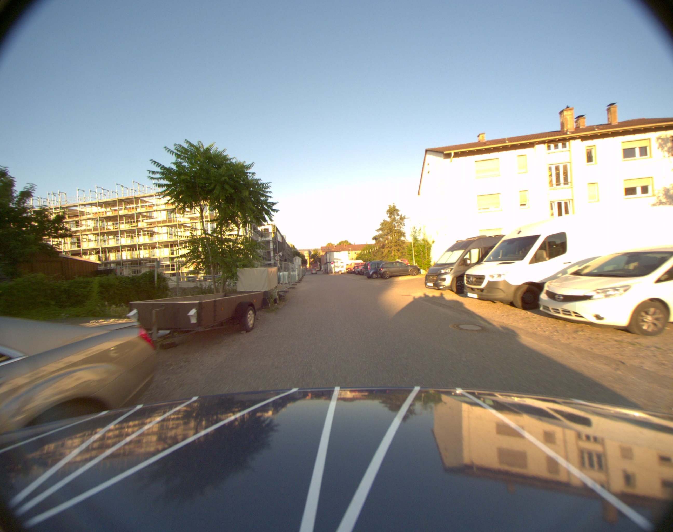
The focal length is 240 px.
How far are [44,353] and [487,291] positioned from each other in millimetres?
8168

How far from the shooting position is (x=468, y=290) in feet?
25.0

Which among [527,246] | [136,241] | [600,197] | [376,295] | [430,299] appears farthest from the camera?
[136,241]

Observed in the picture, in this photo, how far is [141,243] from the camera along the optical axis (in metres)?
30.3

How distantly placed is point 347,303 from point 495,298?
18.6 feet

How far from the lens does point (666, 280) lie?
163 inches

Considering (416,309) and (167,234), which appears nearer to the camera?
(416,309)

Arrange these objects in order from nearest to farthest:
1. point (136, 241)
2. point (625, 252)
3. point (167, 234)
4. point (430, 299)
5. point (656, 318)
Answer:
point (656, 318) < point (625, 252) < point (430, 299) < point (136, 241) < point (167, 234)

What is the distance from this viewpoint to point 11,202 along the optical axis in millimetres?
7694

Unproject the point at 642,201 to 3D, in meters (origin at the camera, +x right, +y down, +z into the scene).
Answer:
(22.09, -4.87, 17.14)

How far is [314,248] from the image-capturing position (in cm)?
6131

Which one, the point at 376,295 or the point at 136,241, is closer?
the point at 376,295

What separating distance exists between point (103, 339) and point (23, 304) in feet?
18.9

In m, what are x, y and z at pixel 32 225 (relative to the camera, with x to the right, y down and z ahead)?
(-10.19, -1.42, 7.88)

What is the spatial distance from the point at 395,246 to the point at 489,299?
66.5 m

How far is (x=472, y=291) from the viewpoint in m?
7.32

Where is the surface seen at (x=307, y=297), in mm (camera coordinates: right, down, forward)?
(-1711, 1588, 13191)

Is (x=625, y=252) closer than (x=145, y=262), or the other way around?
(x=625, y=252)

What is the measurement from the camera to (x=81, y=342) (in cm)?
215

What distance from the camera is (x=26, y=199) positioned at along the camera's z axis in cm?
780

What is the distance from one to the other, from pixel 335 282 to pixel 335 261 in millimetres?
39222

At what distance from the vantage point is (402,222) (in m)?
69.8

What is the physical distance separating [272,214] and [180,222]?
24.8 m
